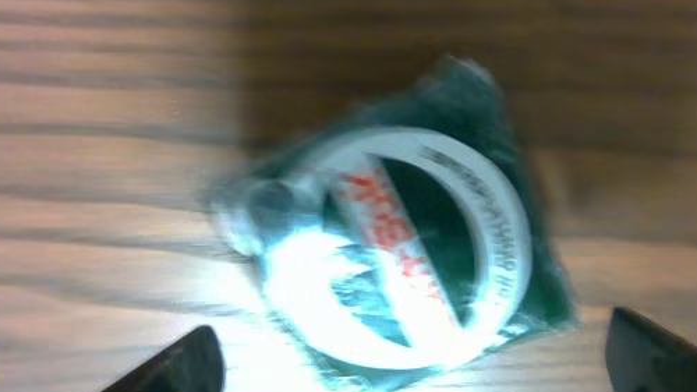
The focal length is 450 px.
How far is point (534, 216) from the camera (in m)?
0.097
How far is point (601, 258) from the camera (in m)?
0.127
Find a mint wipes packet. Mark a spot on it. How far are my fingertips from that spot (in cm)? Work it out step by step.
Where the fingertips would meet: at (400, 359), depth ≈ 9.5 cm
Mint wipes packet: at (385, 218), depth ≈ 9.1 cm
Ahead = object depth − fingertip depth = 9.1 − 9.5 = -0.4 cm
Right of the fingertips ≈ -0.3 cm
Down from the fingertips ≈ -3.0 cm
Straight-line distance = √(ahead² + right² + down²) = √((-0.4)² + (-0.3)² + (-3.0)²) = 3.0 cm
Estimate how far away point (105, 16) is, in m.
0.104
